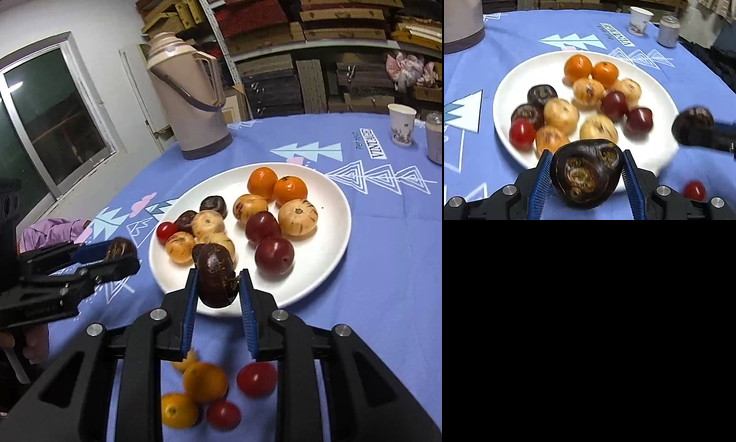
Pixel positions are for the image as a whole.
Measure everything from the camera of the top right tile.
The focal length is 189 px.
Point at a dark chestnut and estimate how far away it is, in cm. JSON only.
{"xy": [587, 172], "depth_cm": 10.1}
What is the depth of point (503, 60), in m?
0.355
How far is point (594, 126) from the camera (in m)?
0.203
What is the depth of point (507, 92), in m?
0.246
